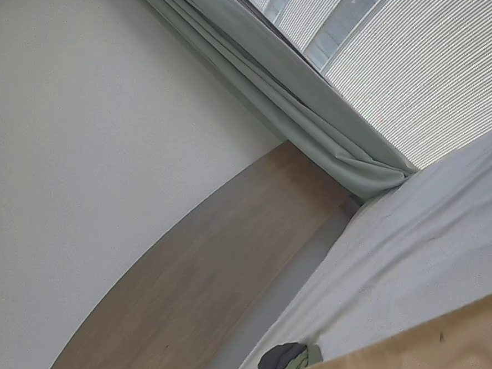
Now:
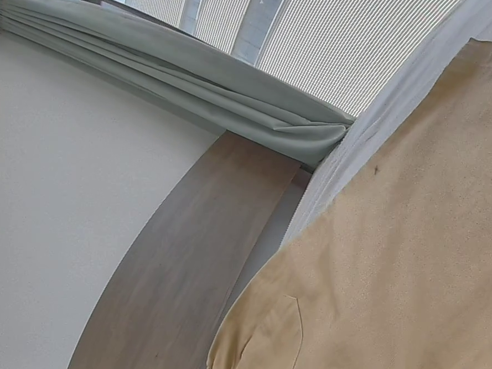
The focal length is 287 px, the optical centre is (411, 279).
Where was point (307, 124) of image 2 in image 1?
[369, 161]
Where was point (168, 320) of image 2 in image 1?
[187, 315]
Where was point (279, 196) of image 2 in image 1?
[322, 220]
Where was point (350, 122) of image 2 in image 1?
[410, 172]
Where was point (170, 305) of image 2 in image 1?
[192, 301]
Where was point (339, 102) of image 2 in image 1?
[404, 149]
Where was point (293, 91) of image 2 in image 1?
[365, 125]
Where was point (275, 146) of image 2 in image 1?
[332, 172]
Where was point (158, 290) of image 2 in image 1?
[184, 282]
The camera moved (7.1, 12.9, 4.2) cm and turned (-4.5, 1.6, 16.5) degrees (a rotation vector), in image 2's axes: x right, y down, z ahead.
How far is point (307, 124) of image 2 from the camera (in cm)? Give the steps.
In image 1: (369, 161)
Lens distortion: too large to triangulate
Depth: about 103.5 cm
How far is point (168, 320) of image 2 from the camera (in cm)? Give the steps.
In image 1: (187, 315)
Lens distortion: too large to triangulate
Depth: about 71.9 cm
